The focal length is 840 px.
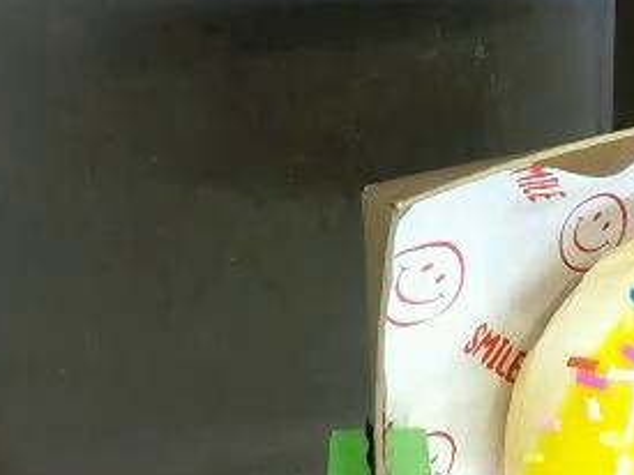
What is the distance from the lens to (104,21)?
0.24 meters

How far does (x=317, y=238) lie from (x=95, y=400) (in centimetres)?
10.4

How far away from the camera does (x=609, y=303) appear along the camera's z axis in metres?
0.15

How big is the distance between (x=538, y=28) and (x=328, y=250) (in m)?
0.10

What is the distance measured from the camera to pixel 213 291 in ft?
0.94

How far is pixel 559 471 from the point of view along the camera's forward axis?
15.5cm

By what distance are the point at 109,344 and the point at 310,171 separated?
9.6cm

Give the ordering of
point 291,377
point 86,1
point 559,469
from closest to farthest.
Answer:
point 559,469 → point 86,1 → point 291,377

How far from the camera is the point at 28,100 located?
25.3cm

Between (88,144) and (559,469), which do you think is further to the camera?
(88,144)

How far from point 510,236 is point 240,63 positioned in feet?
0.42

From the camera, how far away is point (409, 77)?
0.26 meters

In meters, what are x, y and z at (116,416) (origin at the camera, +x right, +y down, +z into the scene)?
(-0.076, 0.067, 0.304)

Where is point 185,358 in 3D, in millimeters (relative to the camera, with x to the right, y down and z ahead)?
(-47, 43, 296)

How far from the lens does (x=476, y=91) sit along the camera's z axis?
10.30 inches

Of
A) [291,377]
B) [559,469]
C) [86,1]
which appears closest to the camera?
[559,469]

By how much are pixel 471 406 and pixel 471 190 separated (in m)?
0.05

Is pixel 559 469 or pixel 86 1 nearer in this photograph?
pixel 559 469

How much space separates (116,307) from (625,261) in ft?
0.61

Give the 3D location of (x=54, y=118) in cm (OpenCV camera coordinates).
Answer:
(-8.4, -3.7, 25.6)

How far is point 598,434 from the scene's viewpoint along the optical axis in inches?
5.91

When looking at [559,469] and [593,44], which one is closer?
[559,469]

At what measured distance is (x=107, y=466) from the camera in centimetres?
31.4
